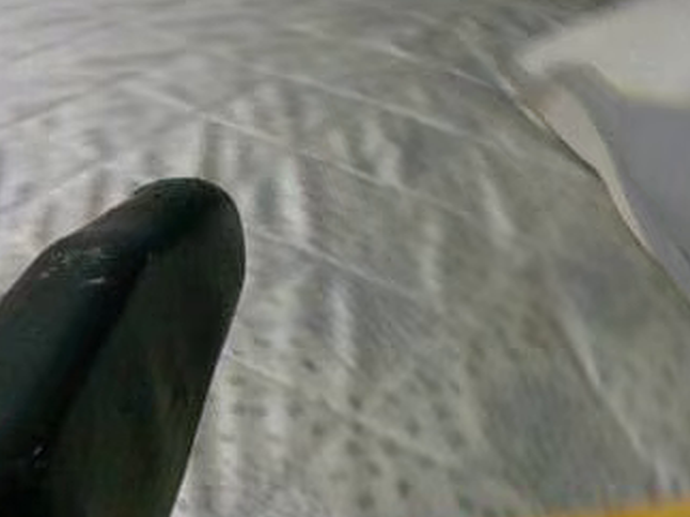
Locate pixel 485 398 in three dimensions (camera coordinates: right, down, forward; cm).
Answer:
(7.6, 7.4, 46.7)

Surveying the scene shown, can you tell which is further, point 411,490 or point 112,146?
point 112,146

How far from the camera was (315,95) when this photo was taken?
729 mm

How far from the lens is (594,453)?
43.7 cm

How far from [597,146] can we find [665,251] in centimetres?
10.4

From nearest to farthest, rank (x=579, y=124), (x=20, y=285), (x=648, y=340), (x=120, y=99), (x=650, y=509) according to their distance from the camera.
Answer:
(x=20, y=285) → (x=650, y=509) → (x=648, y=340) → (x=579, y=124) → (x=120, y=99)

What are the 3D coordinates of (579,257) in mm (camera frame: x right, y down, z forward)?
(154, 0, 560)

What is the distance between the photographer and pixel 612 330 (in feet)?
1.666

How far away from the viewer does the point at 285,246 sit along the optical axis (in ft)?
1.870

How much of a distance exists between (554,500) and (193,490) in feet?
0.553

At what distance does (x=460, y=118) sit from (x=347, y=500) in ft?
1.209

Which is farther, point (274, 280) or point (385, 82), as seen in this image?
point (385, 82)

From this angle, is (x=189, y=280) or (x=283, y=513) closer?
(x=189, y=280)

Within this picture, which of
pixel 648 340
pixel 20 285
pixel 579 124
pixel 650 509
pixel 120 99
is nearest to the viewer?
pixel 20 285

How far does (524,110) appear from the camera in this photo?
71.1cm

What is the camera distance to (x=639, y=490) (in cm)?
42.0

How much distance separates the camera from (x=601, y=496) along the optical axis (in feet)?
1.368

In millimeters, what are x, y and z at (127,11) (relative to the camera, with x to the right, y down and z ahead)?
(-209, -240, 865)

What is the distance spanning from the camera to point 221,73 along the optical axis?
75.7cm

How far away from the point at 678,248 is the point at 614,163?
0.303 ft

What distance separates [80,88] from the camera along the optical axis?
2.426 ft

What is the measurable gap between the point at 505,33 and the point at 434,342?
0.435 meters

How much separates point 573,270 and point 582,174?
0.377 feet
